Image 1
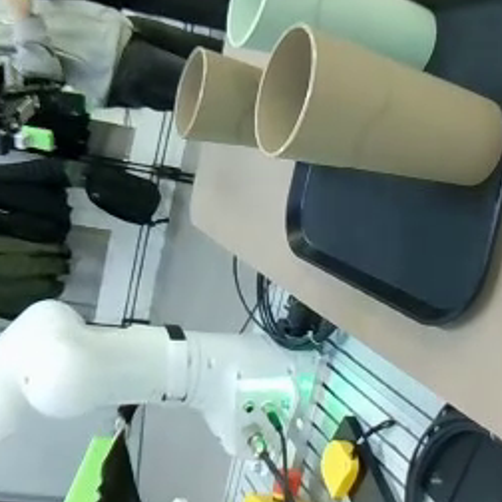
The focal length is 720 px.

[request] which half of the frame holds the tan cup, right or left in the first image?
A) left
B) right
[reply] B) right
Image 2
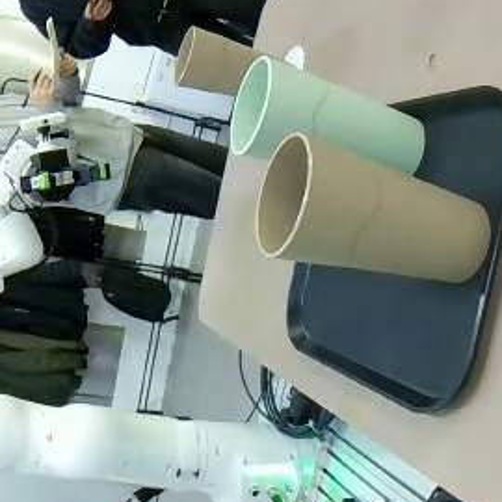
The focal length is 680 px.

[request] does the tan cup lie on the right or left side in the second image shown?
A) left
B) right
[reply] B) right
